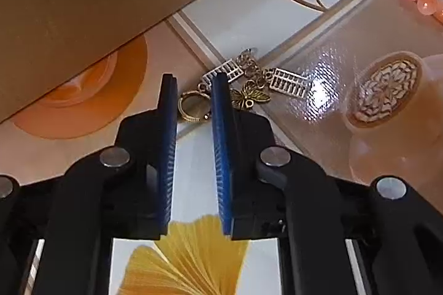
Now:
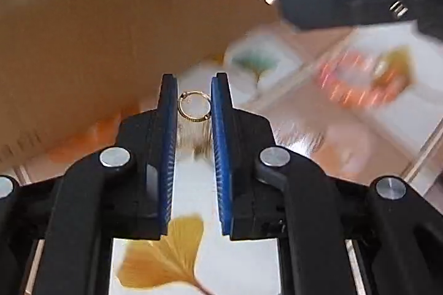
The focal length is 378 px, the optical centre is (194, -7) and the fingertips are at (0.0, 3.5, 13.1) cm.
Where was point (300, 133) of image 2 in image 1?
[385, 68]
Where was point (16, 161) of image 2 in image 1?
out of view
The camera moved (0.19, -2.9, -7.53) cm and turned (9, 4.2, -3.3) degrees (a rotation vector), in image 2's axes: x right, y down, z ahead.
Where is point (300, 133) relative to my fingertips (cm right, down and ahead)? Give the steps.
Match in image 1: (385, 68)
Lens distortion: too large to triangulate
Depth ~ 20.8 cm
Right of the camera ~ 6.3 cm
Down from the camera ~ 8.3 cm
Offset = (right, down, depth) - fingertips = (6.3, 8.3, 20.8) - (0.0, 3.5, 13.1) = (6.3, 4.8, 7.7) cm
Between the fingers? no
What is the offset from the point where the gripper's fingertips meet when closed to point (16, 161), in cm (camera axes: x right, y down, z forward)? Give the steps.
Match in image 1: out of view, so can't triangulate
Depth ~ 17.3 cm
Right of the camera ~ -9.6 cm
Down from the camera ~ 9.1 cm
Offset = (right, down, depth) - fingertips = (-9.6, 9.1, 17.3) - (0.0, 3.5, 13.1) = (-9.6, 5.6, 4.2) cm
Between the fingers? no
